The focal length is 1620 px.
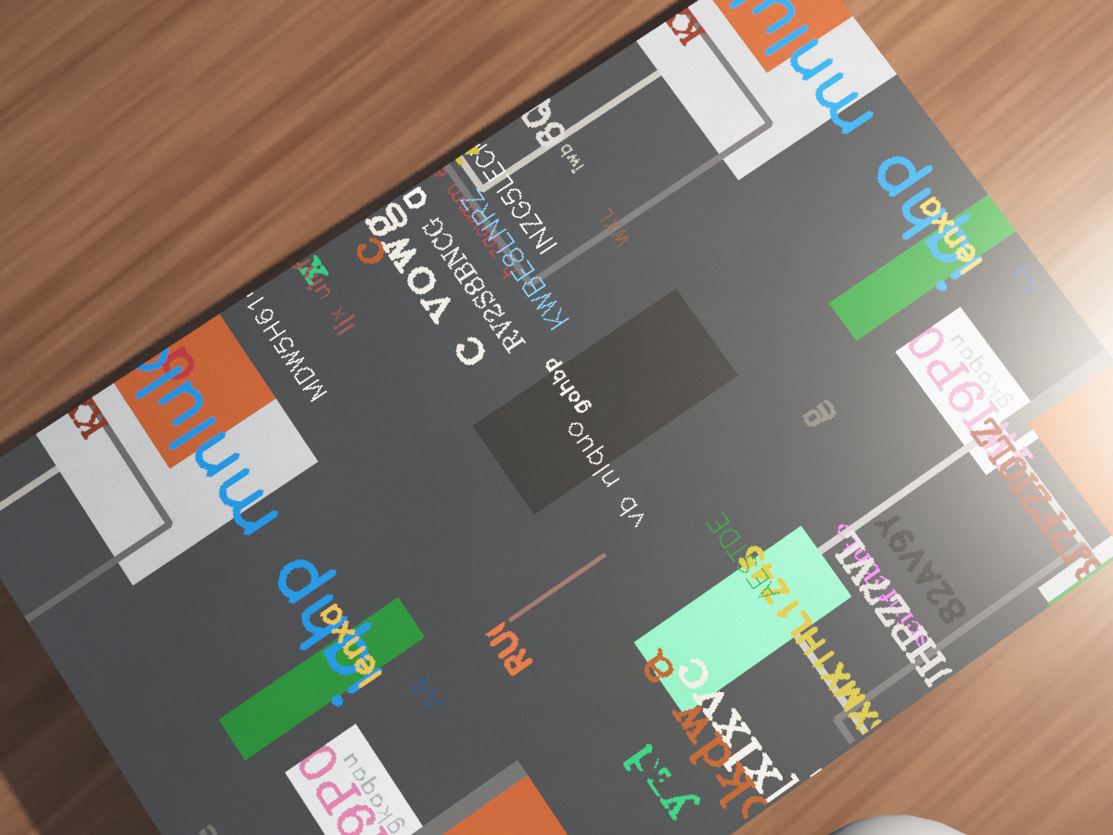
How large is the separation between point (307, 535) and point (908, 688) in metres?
0.142

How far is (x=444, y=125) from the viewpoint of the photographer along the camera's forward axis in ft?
1.385

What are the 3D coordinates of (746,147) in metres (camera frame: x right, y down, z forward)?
(0.046, -0.065, 0.391)

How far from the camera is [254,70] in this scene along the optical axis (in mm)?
425

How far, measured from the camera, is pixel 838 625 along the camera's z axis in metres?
0.372

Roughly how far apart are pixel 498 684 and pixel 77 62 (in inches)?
7.79

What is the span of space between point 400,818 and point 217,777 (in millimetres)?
42

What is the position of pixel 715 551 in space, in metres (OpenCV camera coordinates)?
(0.037, 0.031, 0.375)

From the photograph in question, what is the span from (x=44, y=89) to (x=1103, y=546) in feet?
0.946

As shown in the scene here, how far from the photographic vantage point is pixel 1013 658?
1.309 ft

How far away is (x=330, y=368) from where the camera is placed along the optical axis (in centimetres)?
38.2

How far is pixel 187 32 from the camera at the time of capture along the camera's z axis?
1.399ft

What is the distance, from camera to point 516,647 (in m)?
0.371

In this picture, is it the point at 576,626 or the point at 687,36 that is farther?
the point at 687,36

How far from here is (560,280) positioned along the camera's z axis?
1.264ft

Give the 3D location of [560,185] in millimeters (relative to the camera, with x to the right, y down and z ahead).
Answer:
(1, -56, 389)

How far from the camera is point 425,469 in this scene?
0.378 meters

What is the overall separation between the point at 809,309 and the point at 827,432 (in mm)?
30

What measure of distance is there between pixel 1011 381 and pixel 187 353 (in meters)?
0.194
